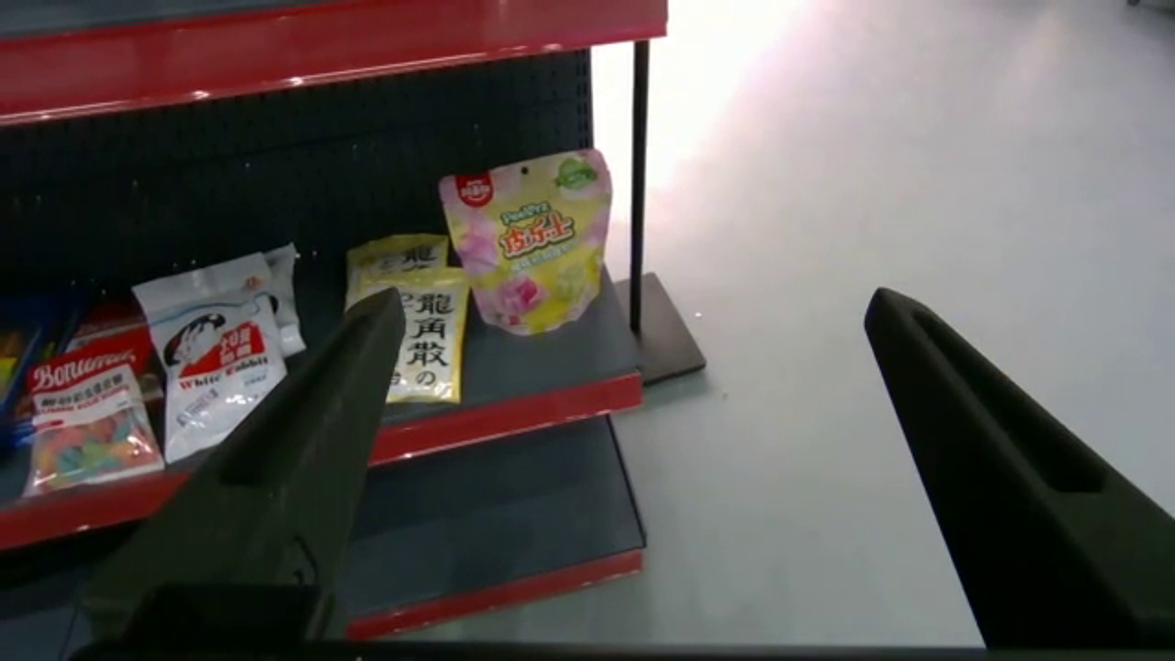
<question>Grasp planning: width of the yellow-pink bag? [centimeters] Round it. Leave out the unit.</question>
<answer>16</answer>
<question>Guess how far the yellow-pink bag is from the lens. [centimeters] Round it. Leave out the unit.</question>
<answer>63</answer>
